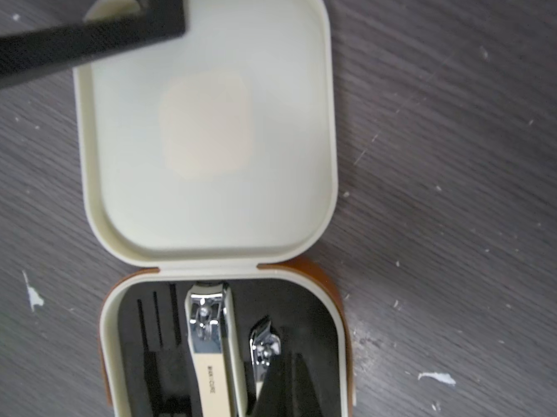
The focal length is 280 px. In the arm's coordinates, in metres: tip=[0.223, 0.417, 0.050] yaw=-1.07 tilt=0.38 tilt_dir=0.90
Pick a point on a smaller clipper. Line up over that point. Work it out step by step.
Smaller clipper: at (263, 345)
Going straight down, the gripper lands at: (308, 322)
Error right in the image ≈ -0.020 m
Error up in the image ≈ -0.011 m
Image right, in the arm's axes = (cos(yaw), sin(yaw)) = (cos(-1.07), sin(-1.07)) = (0.480, -0.877)
Image up, in the arm's axes = (-sin(yaw), cos(yaw)) = (0.877, 0.480)
Move = error right * image right + error up * image up = -0.020 * (0.480, -0.877) + (-0.011) * (0.877, 0.480) = (-0.019, 0.012) m
Target = tip + move = (0.223, 0.417) + (-0.019, 0.012) = (0.204, 0.429) m
Length of the move = sqrt((-0.019)^2 + 0.012^2) = 0.022 m
Already lined up (within 0.02 m)? 0.022 >= 0.02, so no
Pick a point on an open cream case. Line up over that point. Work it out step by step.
Open cream case: at (278, 86)
Going straight down, the gripper lands at: (308, 322)
Error right in the image ≈ -0.013 m
Error up in the image ≈ 0.093 m
Image right, in the arm's axes = (cos(yaw), sin(yaw)) = (cos(-1.07), sin(-1.07)) = (0.480, -0.877)
Image up, in the arm's axes = (-sin(yaw), cos(yaw)) = (0.877, 0.480)
Move = error right * image right + error up * image up = -0.013 * (0.480, -0.877) + 0.093 * (0.877, 0.480) = (0.075, 0.056) m
Target = tip + move = (0.223, 0.417) + (0.075, 0.056) = (0.298, 0.473) m
Length of the move = sqrt(0.075^2 + 0.056^2) = 0.094 m
Already lined up (within 0.02 m)? 0.094 >= 0.02, so no
